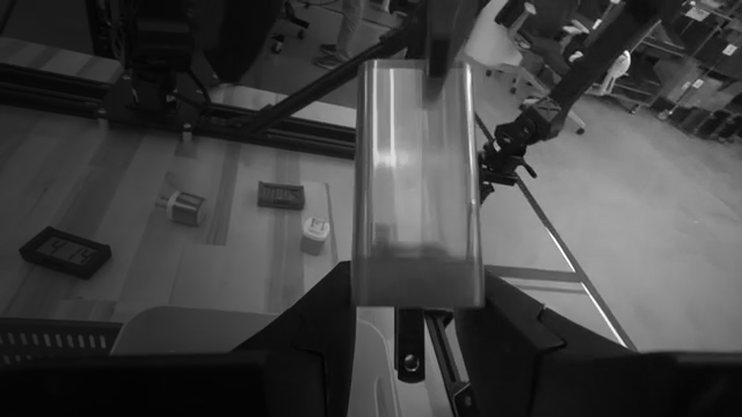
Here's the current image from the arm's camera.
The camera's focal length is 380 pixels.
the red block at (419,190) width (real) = 25 mm
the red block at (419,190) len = 52 mm
